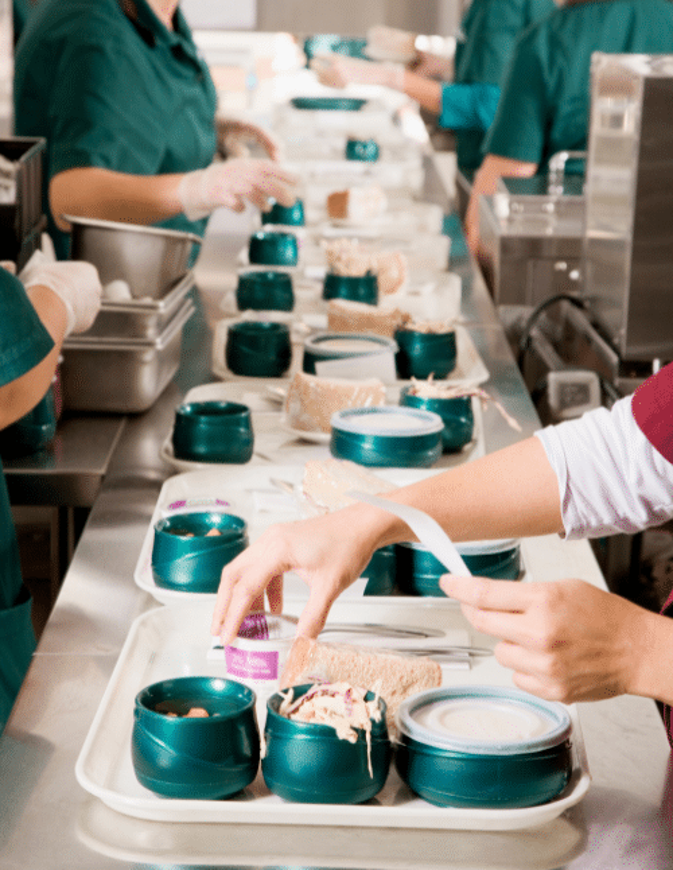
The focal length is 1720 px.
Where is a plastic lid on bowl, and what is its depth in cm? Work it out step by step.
Location: (483, 721)
Edge pixels: (397, 715), (571, 726)
Size in pixels = sqrt((571 - 397)**2 + (726 - 715)**2) = 174 px
Real size ~ 14.2 cm
Distance from the camera = focal length * real size / size in pixels = 1720 * 14.2 / 174 = 140.4 cm
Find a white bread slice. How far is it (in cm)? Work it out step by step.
Location: (361, 671)
Edge pixels: (287, 659), (440, 684)
Size in pixels = sqrt((440 - 287)**2 + (684 - 659)**2) = 155 px
Real size ~ 13.2 cm
Distance from the camera = focal length * real size / size in pixels = 1720 * 13.2 / 155 = 146.5 cm
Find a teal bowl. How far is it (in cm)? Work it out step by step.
Location: (487, 756)
Edge pixels: (400, 741), (571, 756)
Size in pixels = sqrt((571 - 400)**2 + (756 - 741)**2) = 172 px
Real size ~ 13.4 cm
Distance from the camera = focal length * real size / size in pixels = 1720 * 13.4 / 172 = 134.0 cm
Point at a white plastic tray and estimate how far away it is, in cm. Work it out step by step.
Location: (257, 806)
Edge pixels: (100, 713), (588, 773)
Size in pixels = sqrt((588 - 100)**2 + (773 - 713)**2) = 492 px
Real size ~ 40.1 cm
Distance from the camera = focal length * real size / size in pixels = 1720 * 40.1 / 492 = 140.2 cm
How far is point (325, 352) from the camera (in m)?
2.38
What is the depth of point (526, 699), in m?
1.43
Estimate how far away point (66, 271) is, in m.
2.23
